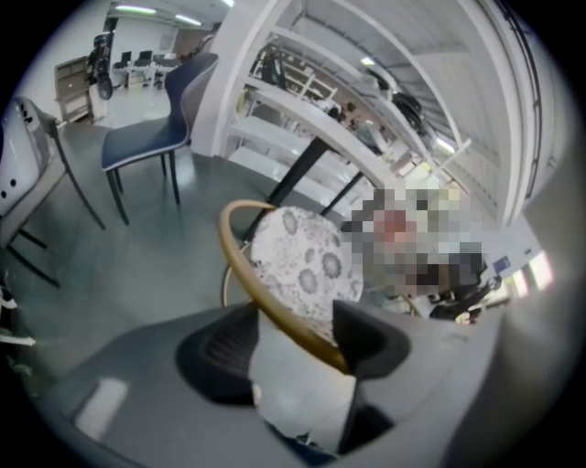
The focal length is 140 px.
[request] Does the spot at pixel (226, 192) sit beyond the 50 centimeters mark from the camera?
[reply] Yes
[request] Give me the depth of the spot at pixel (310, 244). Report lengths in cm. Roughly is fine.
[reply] About 47 centimeters
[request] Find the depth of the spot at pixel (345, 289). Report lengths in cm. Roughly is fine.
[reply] About 41 centimeters
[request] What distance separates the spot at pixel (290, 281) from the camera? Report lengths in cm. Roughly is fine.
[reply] About 36 centimeters
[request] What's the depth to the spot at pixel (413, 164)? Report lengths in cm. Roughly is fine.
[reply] About 403 centimeters
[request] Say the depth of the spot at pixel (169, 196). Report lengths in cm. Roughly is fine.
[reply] About 69 centimeters
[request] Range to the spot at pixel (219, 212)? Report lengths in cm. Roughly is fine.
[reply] About 82 centimeters
